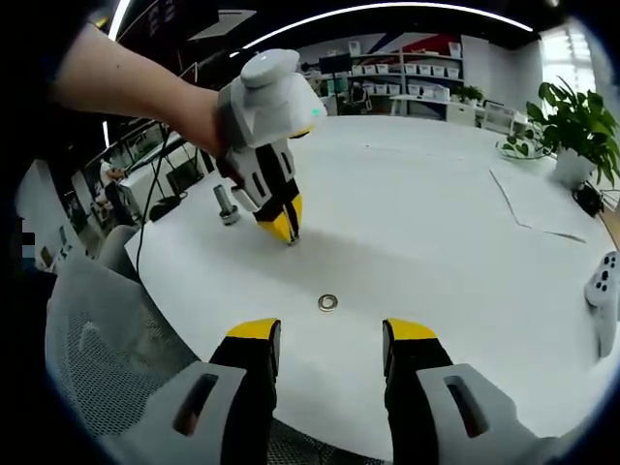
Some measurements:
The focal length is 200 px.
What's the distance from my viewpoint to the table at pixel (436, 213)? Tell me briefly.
Depth: 27cm.

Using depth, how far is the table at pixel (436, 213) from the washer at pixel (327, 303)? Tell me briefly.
Best guess: 21cm.

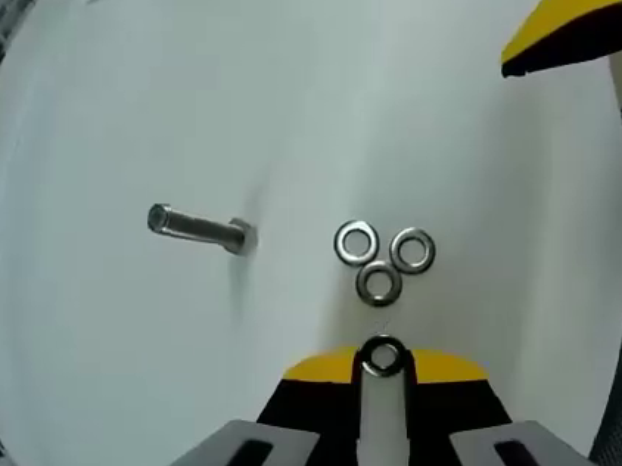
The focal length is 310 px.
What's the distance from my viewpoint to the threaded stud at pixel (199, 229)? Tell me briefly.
Depth: 11cm.

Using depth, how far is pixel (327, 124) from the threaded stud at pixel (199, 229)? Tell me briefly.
Best guess: 8cm.

